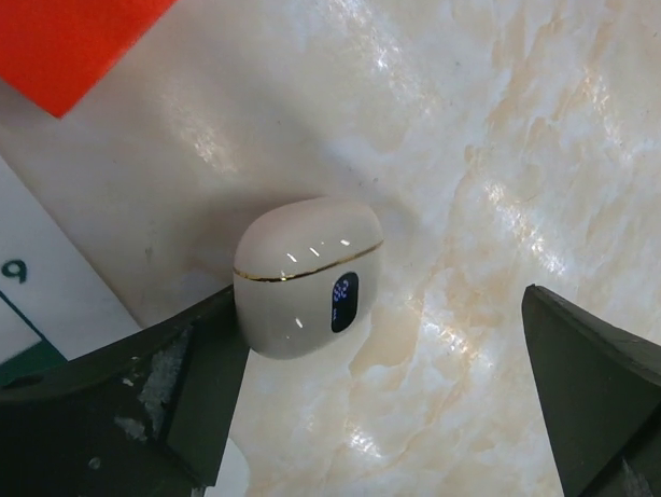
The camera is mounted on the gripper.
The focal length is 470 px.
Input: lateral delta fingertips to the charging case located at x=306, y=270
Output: 2.1 centimeters left
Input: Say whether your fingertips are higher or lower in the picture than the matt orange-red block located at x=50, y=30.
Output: Lower
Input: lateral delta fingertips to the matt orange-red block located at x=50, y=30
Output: 6.5 centimeters left
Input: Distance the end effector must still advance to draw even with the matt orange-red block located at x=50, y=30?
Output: Around 0.6 centimeters
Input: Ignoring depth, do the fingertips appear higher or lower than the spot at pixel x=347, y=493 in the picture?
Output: Higher
